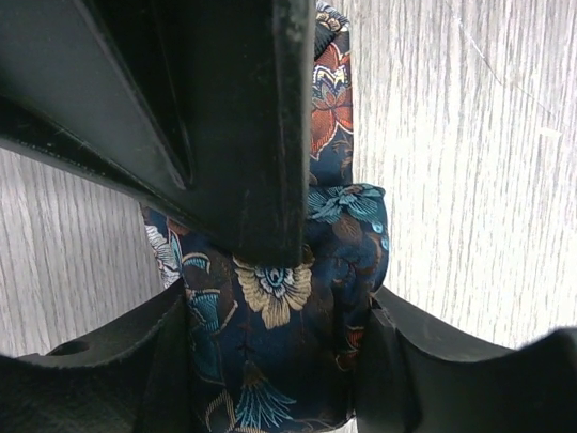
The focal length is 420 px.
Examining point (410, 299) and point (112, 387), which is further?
point (410, 299)

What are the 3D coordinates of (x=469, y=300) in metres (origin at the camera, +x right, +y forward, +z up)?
(0.070, 0.161, -0.033)

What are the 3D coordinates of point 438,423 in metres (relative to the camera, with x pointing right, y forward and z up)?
(0.022, 0.061, -0.031)

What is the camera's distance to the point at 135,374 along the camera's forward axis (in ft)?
0.22

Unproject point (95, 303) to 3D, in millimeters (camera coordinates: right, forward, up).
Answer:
(-72, 157, -32)

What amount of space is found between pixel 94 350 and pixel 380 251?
67 millimetres

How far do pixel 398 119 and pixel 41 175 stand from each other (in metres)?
0.13

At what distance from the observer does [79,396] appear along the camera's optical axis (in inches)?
1.96

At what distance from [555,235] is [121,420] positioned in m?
0.16

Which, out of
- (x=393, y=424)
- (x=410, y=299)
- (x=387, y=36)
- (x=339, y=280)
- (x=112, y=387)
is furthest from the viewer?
(x=410, y=299)

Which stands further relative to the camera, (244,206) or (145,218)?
(145,218)

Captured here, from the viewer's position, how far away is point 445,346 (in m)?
0.07

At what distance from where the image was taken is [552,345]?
40 millimetres

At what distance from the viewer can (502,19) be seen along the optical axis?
0.461 feet

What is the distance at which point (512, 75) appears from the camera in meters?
0.14

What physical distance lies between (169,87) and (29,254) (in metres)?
0.12

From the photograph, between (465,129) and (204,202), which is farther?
(465,129)

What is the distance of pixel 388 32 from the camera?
0.460ft

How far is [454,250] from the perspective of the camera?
157 millimetres

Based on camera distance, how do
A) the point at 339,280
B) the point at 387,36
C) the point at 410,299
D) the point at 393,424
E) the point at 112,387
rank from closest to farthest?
the point at 112,387 < the point at 393,424 < the point at 339,280 < the point at 387,36 < the point at 410,299

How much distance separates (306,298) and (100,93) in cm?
6.5

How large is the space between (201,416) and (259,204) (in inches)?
2.50

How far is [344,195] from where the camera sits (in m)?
0.11
